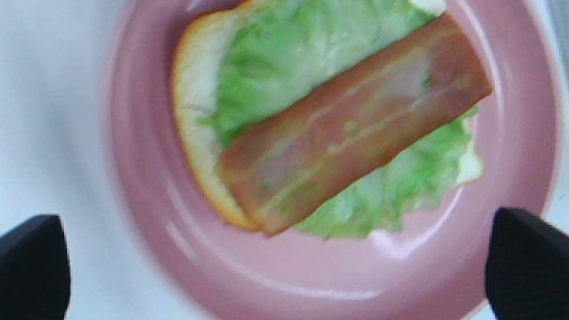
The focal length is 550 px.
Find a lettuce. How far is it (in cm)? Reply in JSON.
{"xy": [320, 26], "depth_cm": 22.5}
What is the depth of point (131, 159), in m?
0.216
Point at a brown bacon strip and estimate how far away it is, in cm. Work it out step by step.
Location: (296, 158)
Endpoints: (236, 198), (469, 45)
Size in the image = √((469 - 236)² + (198 - 45)²) = 279 px
True size ≈ 11.9 cm
Depth = focal length · true size / size in the image = 550 · 11.9 / 279 = 23.5 cm
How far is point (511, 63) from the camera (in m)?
0.272
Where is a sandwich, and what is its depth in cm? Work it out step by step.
Location: (328, 93)
Endpoints: (186, 156), (481, 64)
Size in the image = √((481 - 186)² + (156 - 64)²) = 309 px
True size ≈ 13.1 cm
Depth = focal length · true size / size in the image = 550 · 13.1 / 309 = 23.3 cm
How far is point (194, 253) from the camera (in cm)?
23.5
